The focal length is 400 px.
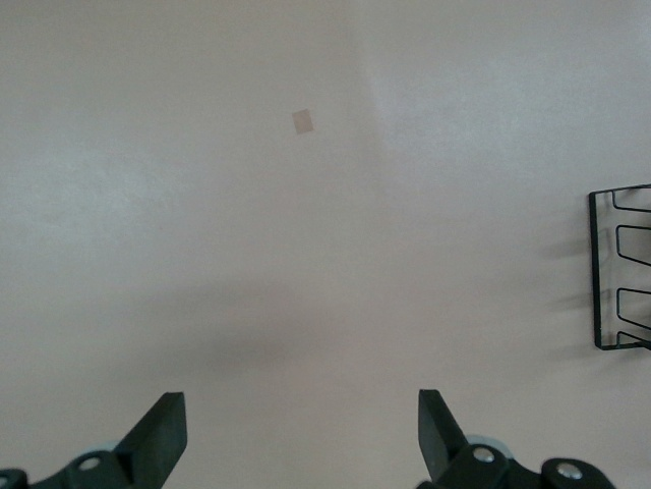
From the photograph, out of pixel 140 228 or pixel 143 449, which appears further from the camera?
pixel 140 228

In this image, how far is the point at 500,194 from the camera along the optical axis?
0.541 meters

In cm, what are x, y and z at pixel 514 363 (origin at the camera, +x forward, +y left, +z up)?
(57.0, -27.0, -16.6)

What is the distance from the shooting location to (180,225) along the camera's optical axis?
0.563 m

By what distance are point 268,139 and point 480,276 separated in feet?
1.163

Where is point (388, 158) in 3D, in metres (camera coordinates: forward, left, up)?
(0.541, -0.081, 0.124)

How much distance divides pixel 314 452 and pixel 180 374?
236mm

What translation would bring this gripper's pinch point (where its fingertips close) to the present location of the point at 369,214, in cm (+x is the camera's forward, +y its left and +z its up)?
(38.7, -6.8, 11.0)

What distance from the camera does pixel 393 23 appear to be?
51.9 cm

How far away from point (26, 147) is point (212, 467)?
1.791 feet

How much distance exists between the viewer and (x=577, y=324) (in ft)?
1.837

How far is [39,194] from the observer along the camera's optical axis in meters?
0.564

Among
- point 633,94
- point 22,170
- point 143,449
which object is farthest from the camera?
point 22,170

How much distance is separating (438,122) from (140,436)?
0.516 m

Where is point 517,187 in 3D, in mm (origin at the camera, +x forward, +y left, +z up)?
(540, -259, 84)

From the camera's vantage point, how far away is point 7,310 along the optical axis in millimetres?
588

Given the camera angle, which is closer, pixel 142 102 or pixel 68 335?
pixel 142 102

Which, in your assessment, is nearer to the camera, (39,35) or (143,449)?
(143,449)

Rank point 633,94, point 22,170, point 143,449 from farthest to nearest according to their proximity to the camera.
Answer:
point 22,170
point 633,94
point 143,449

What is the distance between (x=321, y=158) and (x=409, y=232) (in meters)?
0.159

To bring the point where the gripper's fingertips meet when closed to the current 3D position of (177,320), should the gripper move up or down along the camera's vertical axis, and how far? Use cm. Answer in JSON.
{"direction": "down", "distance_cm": 4.3}

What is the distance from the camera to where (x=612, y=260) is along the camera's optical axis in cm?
54.7

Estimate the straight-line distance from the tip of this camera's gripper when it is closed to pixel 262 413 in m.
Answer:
0.476

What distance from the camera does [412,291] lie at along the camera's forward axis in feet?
1.846

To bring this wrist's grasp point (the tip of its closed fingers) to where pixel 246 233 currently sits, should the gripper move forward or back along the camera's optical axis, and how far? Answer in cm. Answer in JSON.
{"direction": "forward", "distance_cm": 39.7}

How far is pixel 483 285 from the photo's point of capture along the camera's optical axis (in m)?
0.558

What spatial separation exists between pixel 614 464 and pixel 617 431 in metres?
0.051
